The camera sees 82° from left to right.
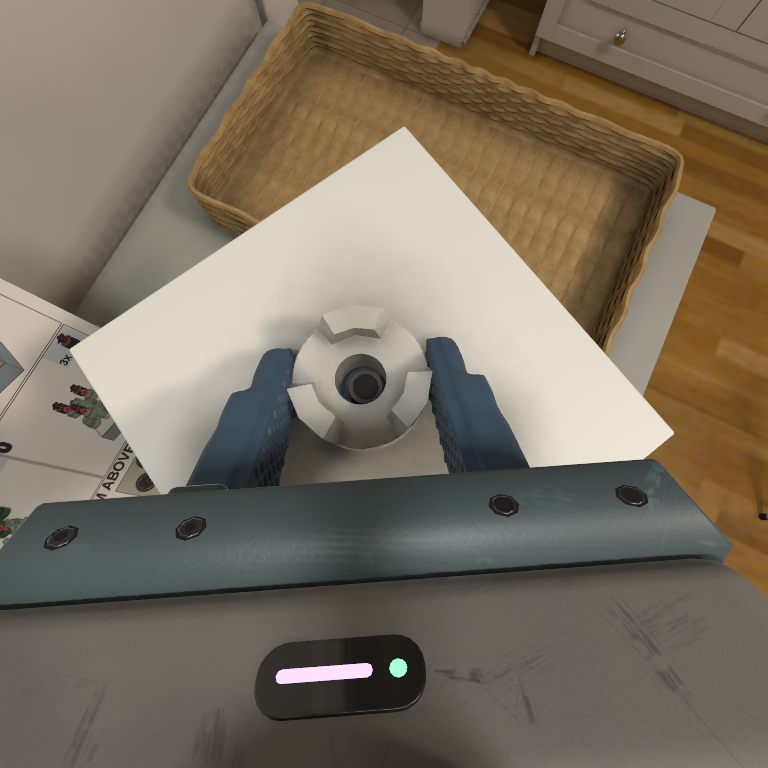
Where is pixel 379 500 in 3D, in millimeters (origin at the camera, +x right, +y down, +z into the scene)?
(-1, 19, 73)

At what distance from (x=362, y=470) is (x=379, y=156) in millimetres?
136

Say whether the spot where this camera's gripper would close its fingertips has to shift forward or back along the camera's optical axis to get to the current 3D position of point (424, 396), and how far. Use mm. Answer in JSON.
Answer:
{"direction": "back", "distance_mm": 22}

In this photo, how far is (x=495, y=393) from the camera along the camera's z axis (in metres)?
0.172

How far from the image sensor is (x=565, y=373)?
0.173 meters

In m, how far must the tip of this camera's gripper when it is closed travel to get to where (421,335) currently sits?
0.030

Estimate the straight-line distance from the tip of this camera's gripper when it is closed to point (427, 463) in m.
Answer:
0.045

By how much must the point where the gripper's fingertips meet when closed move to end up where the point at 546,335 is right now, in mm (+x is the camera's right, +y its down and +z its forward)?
(74, -13, 13)

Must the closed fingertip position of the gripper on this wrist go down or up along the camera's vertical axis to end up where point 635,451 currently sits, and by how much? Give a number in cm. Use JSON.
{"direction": "down", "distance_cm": 3.2}

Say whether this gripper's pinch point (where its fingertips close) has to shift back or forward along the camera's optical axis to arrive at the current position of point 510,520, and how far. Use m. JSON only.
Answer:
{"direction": "back", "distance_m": 0.096}

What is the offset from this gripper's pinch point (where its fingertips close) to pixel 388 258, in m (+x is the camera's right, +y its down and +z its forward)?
(0.010, -0.046, 0.020)

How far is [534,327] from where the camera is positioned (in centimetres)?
17.7

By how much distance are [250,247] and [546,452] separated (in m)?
0.146

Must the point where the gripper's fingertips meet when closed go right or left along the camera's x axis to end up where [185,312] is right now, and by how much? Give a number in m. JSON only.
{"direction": "left", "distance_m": 0.073}

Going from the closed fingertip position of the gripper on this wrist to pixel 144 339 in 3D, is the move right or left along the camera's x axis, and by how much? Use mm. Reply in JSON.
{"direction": "left", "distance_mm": 89}

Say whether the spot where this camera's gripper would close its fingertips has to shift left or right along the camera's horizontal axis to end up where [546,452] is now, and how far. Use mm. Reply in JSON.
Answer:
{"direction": "right", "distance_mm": 71}

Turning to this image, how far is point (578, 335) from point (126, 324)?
18.4cm

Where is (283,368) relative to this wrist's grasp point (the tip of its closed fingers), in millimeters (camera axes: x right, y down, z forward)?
(-25, 1, -19)

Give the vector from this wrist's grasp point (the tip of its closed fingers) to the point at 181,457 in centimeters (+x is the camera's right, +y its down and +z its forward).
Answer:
(-7.0, 3.5, 0.5)

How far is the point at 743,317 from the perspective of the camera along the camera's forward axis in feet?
4.251
